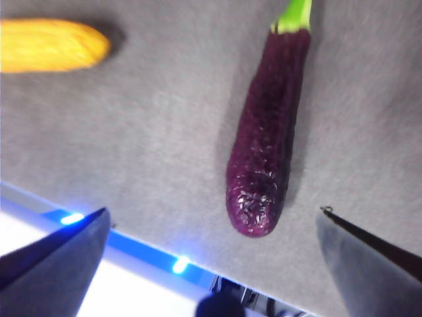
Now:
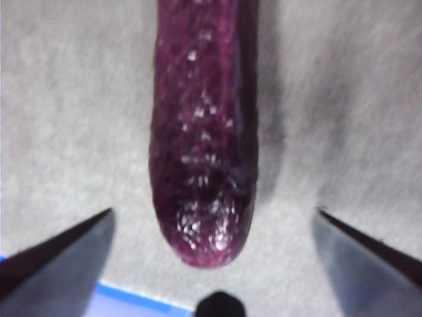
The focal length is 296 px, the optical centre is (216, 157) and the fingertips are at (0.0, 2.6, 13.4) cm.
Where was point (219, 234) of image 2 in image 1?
[264, 215]
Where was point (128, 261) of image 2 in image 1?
[190, 237]
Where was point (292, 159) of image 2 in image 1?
[308, 182]
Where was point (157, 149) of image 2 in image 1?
[234, 163]
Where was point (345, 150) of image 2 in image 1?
[340, 180]
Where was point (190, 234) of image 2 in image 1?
[247, 213]
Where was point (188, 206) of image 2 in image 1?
[249, 196]
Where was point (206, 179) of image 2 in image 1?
[261, 182]
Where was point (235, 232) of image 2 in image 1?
[272, 215]
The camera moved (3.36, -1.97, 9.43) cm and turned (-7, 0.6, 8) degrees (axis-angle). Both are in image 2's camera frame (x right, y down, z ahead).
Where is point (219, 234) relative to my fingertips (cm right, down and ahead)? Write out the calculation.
Match in image 1: (264, 215)
Lens distortion: small
Without the rotation = (264, 215) rotated by (7, -0.6, -8) degrees = (265, 171)
Shift in y = 171 − 234 = -63 px
Pixels from centre = 171 − 157 = 14 px
Depth = (focal length × move down − pixels from centre × move ahead) / shift = (296 × (-1.97) − 14 × 9.43) / (-63) = (-583.12 − 132.02) / (-63) = -715.14 / (-63) = 11.4 cm
Right of the camera = (x − centre x) × depth / focal length = (219 − 216) × 11.4 / 296 = 0.1 cm
Down from the camera = (y − centre y) × depth / focal length = (234 − 157) × 11.4 / 296 = 3.0 cm
Offset = (right, down, depth) − fingertips = (0.1, 3.0, 11.4) − (0.0, 2.6, 13.4) = (0.1, 0.4, -2.0) cm
If I closed now, would that point be between the fingertips? yes
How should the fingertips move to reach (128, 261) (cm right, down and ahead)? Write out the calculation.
Match in image 1: (190, 237)
Lens distortion: small
Without the rotation = (190, 237) rotated by (7, -0.6, -8) degrees = (196, 202)
Shift in x = 196 − 128 = 68 px
Pixels from centre = 196 − 216 = -20 px
Depth = (focal length × move right − pixels from centre × move ahead) / shift = (296 × 3.36 − (-20) × 9.43) / 68 = (994.56 − (-188.6)) / 68 = 1183.16 / 68 = 17.4 cm
Right of the camera = (x − centre x) × depth / focal length = (128 − 216) × 17.4 / 296 = -5.2 cm
Down from the camera = (y − centre y) × depth / focal length = (261 − 157) × 17.4 / 296 = 6.1 cm
Offset = (right, down, depth) − fingertips = (-5.2, 6.1, 17.4) − (0.0, 2.6, 13.4) = (-5.2, 3.5, 4.0) cm
If I closed now, would that point be between the fingertips? no
